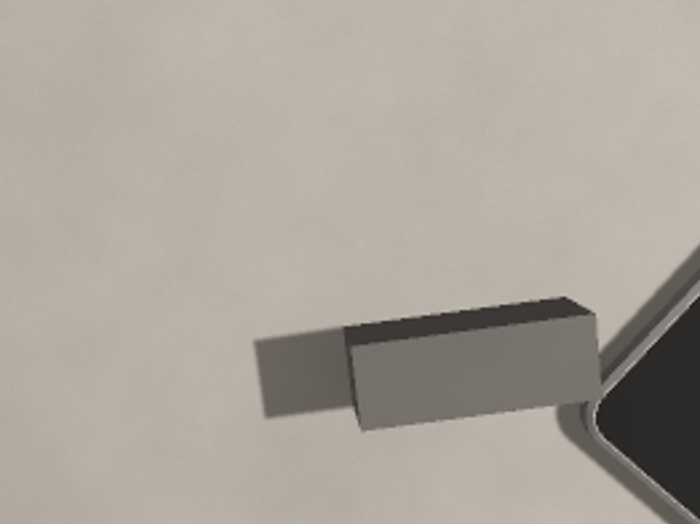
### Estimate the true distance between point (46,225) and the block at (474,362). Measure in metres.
0.111 metres

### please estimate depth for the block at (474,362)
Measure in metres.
0.233 metres

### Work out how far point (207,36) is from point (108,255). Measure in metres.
0.059 metres

